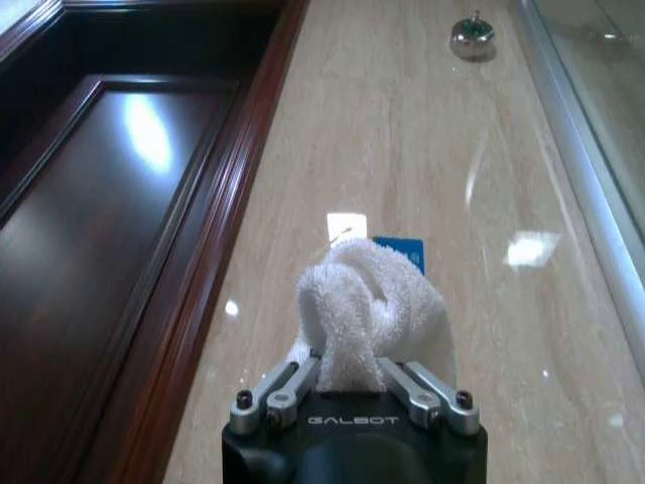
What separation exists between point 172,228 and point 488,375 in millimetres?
603

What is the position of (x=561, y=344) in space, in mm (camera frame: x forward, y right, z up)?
(389, 286, -87)

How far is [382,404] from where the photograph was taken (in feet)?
0.502

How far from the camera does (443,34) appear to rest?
0.762m

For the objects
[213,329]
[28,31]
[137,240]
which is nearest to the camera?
[213,329]

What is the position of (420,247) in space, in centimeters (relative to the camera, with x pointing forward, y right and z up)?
(47.3, 13.9, 0.1)

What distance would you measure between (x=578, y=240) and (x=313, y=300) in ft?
1.507

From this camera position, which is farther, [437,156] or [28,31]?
[28,31]

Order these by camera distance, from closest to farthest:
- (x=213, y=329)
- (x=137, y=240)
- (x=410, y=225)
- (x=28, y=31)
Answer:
1. (x=213, y=329)
2. (x=410, y=225)
3. (x=137, y=240)
4. (x=28, y=31)

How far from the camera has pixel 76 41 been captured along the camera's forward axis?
39.38 inches

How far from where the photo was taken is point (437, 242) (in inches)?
18.86

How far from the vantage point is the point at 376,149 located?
586mm

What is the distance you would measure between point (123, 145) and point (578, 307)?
96.9cm

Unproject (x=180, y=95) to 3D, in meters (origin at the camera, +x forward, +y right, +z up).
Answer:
(0.921, -0.414, 0.329)

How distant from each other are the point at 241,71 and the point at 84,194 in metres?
0.480

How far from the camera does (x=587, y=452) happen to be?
1.084ft

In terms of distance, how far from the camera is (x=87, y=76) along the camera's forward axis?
997mm

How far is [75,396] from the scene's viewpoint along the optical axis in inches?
19.96

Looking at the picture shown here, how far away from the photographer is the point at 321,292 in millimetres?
190

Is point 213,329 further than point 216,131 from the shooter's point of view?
No

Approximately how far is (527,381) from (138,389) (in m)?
0.545

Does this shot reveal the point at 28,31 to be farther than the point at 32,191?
Yes

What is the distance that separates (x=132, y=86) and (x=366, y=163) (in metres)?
0.795
